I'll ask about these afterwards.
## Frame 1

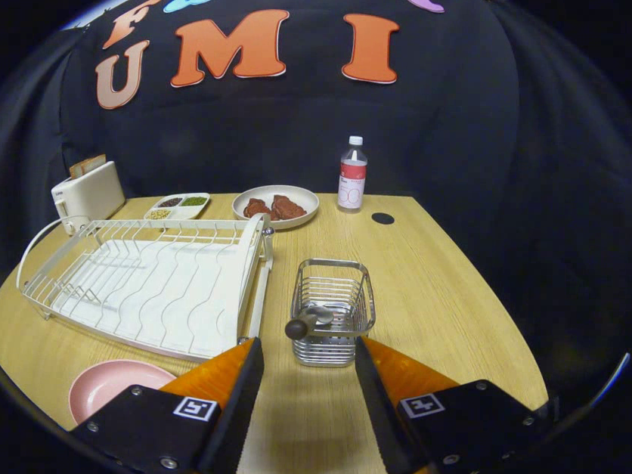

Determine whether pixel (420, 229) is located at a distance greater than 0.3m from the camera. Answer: Yes.
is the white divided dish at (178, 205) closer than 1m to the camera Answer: Yes.
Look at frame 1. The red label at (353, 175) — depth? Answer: 0.50m.
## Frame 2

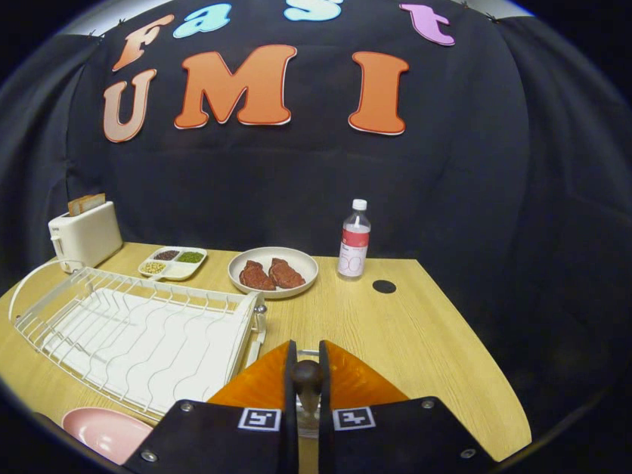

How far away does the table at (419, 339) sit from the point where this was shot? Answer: 0.35m.
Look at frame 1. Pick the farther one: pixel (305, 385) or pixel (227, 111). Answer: Pixel (227, 111).
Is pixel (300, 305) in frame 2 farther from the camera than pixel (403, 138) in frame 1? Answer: No.
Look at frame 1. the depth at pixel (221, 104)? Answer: 0.55m.
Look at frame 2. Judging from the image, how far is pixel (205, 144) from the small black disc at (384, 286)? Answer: 0.61m.
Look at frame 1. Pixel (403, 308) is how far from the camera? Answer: 0.32m.
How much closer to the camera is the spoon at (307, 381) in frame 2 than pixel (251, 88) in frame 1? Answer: 0.43m.
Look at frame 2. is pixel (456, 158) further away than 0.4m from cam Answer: Yes.
